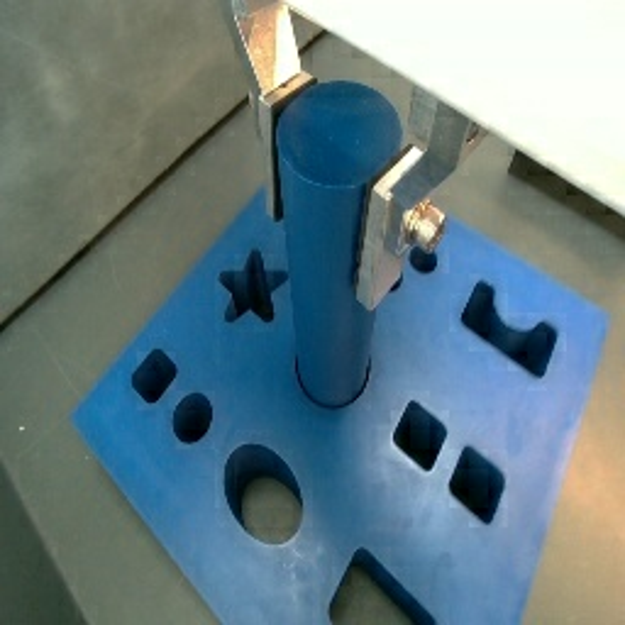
Prompt: I'd like the distance from the camera to the block at pixel x=574, y=369. In mm, please.
Response: Approximately 210 millimetres

Prompt: How much greater is the camera distance to the surface at x=565, y=401 than to the surface at x=340, y=152, in mm?
Response: Approximately 83 millimetres

Prompt: How far back from the lens is the peg at pixel x=325, y=247, in mm?
Response: Approximately 131 millimetres

Prompt: Report the depth value at the surface at x=579, y=467. In mm, please.
Response: Approximately 237 millimetres

Prompt: Can you estimate how far the block at pixel x=574, y=369 is from the peg at pixel x=325, y=247, in mm?
Response: Approximately 168 millimetres

Prompt: In this picture, how far from the camera is the surface at x=389, y=230, in mm?
Response: Approximately 116 millimetres

Prompt: Identify whichever of the surface at x=538, y=289 and the surface at x=621, y=181 lies farther from the camera.
Response: The surface at x=538, y=289

Prompt: What's the distance to the surface at x=504, y=306 from the camera position, in mm?
Response: Approximately 230 millimetres

